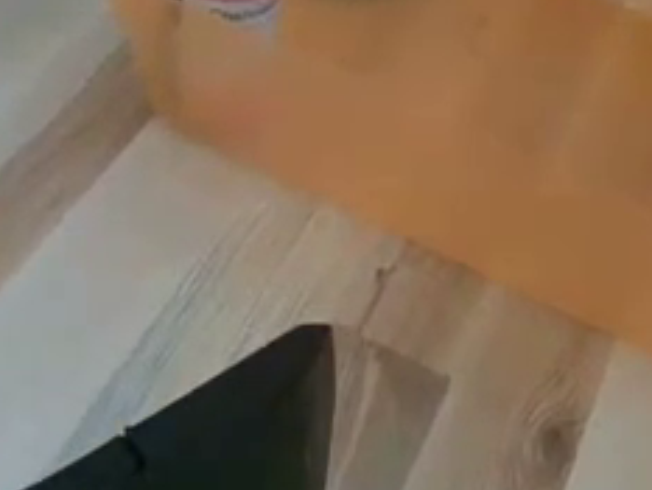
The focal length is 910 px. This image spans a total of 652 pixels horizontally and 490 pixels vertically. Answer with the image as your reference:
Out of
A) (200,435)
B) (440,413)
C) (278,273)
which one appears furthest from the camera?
(278,273)

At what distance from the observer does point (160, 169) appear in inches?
12.30

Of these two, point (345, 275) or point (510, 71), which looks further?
point (510, 71)

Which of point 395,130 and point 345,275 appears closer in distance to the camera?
point 395,130

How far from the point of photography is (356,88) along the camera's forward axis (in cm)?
26.0

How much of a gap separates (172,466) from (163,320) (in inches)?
8.34

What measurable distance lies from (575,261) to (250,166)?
115 millimetres

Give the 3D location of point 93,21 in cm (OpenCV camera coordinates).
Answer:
(-8.4, -8.3, 34.6)

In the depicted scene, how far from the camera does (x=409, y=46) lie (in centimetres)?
36.0

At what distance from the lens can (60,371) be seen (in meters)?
0.269

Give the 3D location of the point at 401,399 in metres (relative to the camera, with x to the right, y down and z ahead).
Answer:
(0.024, 0.046, 0.275)

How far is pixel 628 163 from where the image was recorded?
33.9cm

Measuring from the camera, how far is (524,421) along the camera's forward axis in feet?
0.901

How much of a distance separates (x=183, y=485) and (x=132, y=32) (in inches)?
9.33

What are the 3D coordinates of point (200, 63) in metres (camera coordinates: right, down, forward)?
(-0.037, -0.056, 0.283)

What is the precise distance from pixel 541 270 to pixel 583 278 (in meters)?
0.014

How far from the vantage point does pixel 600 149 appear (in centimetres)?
34.1

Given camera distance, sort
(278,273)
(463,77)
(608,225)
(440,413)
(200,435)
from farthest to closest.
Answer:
(463,77) > (278,273) > (440,413) > (608,225) > (200,435)

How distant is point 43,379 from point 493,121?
0.182m

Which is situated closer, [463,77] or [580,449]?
[580,449]

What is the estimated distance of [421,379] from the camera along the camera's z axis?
0.915ft

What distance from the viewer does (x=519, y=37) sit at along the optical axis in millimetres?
371
